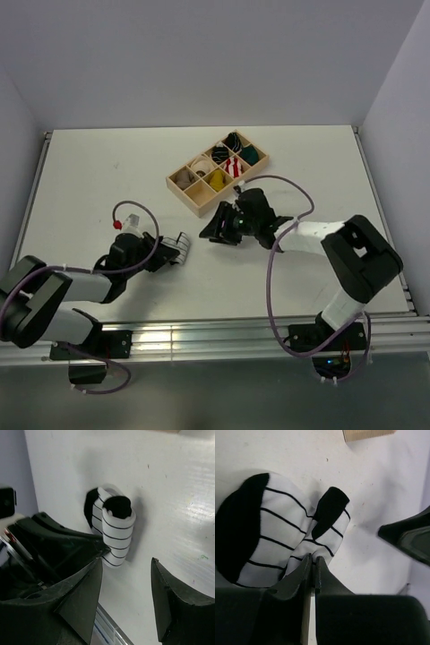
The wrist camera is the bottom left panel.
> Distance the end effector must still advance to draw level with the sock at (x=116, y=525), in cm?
approximately 5.6 cm
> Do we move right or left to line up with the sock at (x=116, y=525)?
left
